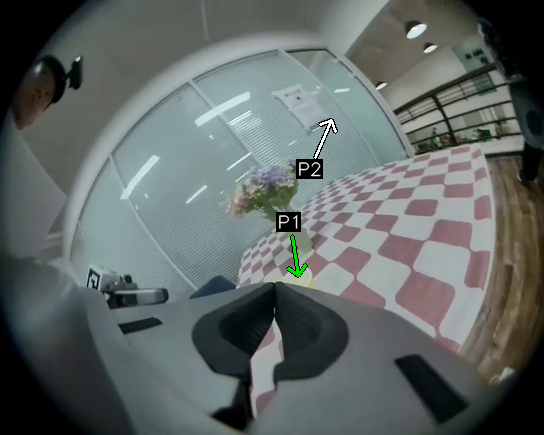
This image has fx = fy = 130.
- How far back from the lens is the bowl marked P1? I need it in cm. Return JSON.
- {"value_cm": 25.5}
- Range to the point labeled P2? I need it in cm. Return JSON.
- {"value_cm": 107.9}
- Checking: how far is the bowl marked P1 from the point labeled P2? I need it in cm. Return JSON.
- {"value_cm": 151.5}
